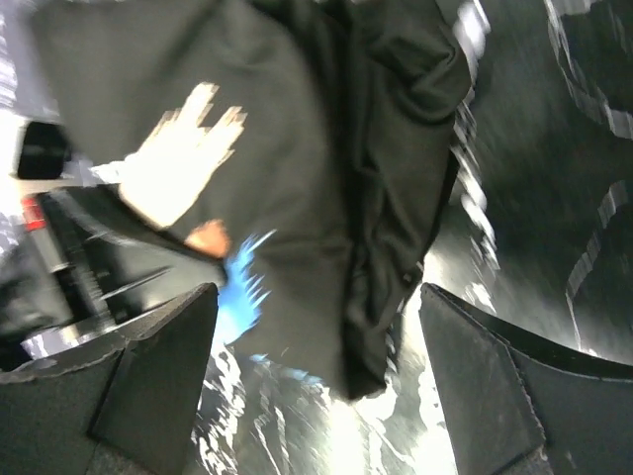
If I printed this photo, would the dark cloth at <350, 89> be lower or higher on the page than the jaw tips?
higher
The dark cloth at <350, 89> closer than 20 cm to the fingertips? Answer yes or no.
yes
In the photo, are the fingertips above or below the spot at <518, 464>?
above
